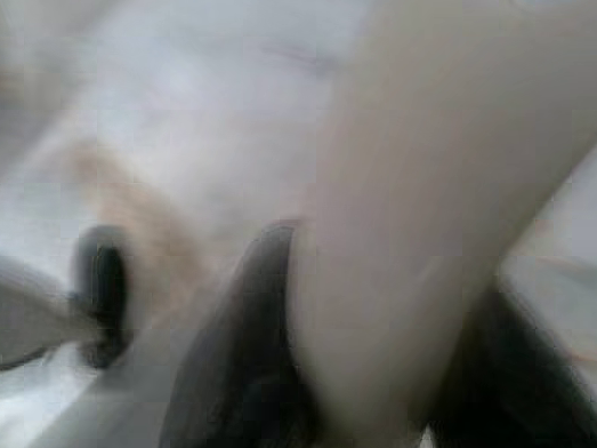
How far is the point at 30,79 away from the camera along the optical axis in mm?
816

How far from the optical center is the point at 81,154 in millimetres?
746

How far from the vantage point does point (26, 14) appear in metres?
0.837

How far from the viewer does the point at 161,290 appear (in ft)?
2.257

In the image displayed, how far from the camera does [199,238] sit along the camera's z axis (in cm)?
68.4

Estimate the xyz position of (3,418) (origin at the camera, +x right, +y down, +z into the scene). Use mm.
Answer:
(-431, 286, 692)

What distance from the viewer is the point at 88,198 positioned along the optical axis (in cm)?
71.9

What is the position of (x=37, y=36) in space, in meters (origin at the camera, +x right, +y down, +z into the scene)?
(-0.453, -0.326, 0.830)

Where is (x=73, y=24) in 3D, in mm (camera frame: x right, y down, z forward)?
(-388, -344, 824)

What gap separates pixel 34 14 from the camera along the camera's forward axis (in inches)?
32.86

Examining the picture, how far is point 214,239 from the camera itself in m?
0.682

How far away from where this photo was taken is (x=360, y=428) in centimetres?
6.4
